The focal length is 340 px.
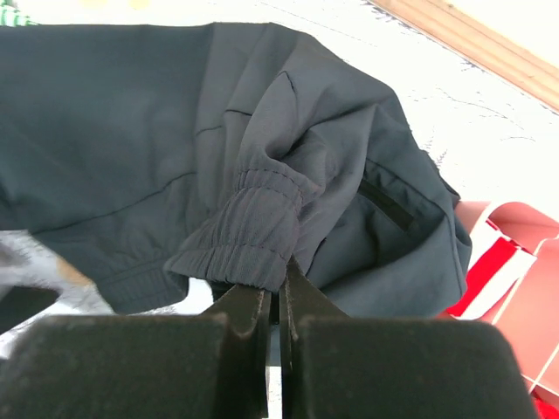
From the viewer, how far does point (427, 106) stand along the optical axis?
0.312m

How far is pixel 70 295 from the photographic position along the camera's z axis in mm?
313

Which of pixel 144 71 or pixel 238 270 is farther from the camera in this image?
pixel 144 71

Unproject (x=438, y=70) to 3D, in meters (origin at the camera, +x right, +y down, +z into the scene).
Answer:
(0.145, -0.130, 0.309)

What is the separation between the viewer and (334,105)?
7.50 inches

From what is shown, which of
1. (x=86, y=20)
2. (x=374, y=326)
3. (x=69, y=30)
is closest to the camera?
(x=374, y=326)

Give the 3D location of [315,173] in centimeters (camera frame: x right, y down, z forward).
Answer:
(1.6, -1.8, 15.6)

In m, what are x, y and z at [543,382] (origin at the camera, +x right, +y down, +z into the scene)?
(0.220, 0.142, 0.284)

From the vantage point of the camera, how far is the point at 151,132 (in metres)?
0.268

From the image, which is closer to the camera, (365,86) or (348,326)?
(348,326)

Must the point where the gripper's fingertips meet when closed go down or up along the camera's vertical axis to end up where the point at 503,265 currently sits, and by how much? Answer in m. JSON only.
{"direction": "down", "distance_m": 0.021}

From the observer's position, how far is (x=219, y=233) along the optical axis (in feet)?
0.374

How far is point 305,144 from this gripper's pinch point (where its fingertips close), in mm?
60

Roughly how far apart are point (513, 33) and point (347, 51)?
0.414 ft

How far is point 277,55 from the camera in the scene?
23.9 cm

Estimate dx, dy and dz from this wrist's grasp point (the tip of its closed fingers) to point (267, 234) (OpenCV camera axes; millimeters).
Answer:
(-3, -12, -37)

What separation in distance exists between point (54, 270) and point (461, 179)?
1.266 feet

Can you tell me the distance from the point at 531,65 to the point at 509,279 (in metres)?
0.174

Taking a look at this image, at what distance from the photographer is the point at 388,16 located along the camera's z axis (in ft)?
0.988

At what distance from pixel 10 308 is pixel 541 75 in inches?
17.72

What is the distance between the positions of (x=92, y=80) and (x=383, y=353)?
300 mm

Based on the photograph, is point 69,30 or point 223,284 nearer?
point 223,284

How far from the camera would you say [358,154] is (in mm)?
183

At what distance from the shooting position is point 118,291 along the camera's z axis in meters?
0.272

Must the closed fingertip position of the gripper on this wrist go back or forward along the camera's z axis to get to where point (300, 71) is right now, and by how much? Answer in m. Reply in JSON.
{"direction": "forward", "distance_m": 0.033}

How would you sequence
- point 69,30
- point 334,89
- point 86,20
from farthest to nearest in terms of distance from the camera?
1. point 86,20
2. point 69,30
3. point 334,89

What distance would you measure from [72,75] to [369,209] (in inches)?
9.66
